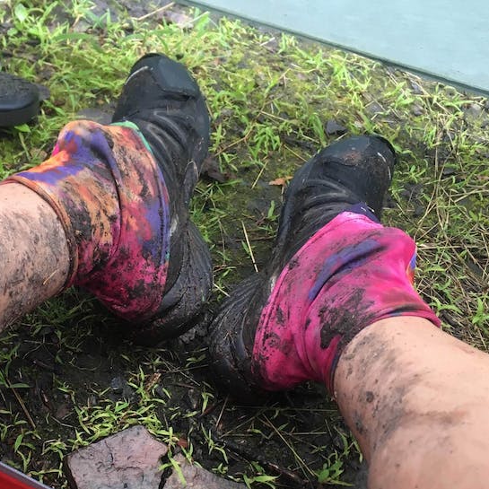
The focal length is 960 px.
the shoe sole located at (182, 293) depth (from camera) (inches): 36.7
sensor-to-twig located at (249, 248) distance (inches): 41.2
d_depth(the flat rock located at (119, 470), the spot at pixel (465, 432)) (inches): 9.2
the pink gaiter located at (335, 298) ↔ the flat rock located at (119, 470) distance (inches): 9.9
Euclidean the twig located at (249, 248)–the shoe sole located at (182, 293) (inches): 5.7
measured depth of the pink gaiter located at (335, 298) (inches): 31.9
